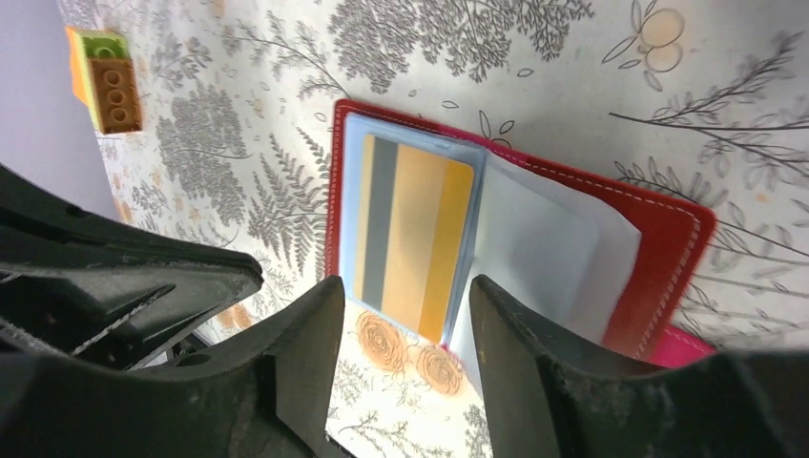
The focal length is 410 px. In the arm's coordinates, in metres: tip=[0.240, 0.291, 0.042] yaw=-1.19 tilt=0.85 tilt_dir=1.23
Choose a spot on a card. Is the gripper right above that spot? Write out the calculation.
Card: pixel (414, 181)
Going straight down, the gripper lands at: (447, 262)
Gap right in the image ≈ -0.016 m
Gap up in the image ≈ 0.031 m
Image right, in the arm's axes = (cos(yaw), sin(yaw)) = (cos(-1.19), sin(-1.19)) = (0.372, -0.928)
Image up, in the arm's axes = (-sin(yaw), cos(yaw)) = (0.928, 0.372)
Move = gap right · image right + gap up · image up = -0.016 · (0.372, -0.928) + 0.031 · (0.928, 0.372) = (0.023, 0.026) m
Target = tip + move = (0.240, 0.291) + (0.023, 0.026) = (0.263, 0.317) m
Distance to move = √(0.023² + 0.026²) = 0.035 m
Lined up (within 0.02 m)? 0.035 ≥ 0.02, so no
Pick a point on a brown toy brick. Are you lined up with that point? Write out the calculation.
Brown toy brick: pixel (116, 100)
Going straight down, the gripper lands at: (447, 262)
Gap right in the image ≈ -0.357 m
Gap up in the image ≈ 0.056 m
Image right, in the arm's axes = (cos(yaw), sin(yaw)) = (cos(-1.19), sin(-1.19)) = (0.372, -0.928)
Image up, in the arm's axes = (-sin(yaw), cos(yaw)) = (0.928, 0.372)
Move = gap right · image right + gap up · image up = -0.357 · (0.372, -0.928) + 0.056 · (0.928, 0.372) = (-0.081, 0.352) m
Target = tip + move = (0.240, 0.291) + (-0.081, 0.352) = (0.159, 0.643) m
Distance to move = √((-0.081)² + 0.352²) = 0.361 m
Lined up (within 0.02 m)? 0.361 ≥ 0.02, so no
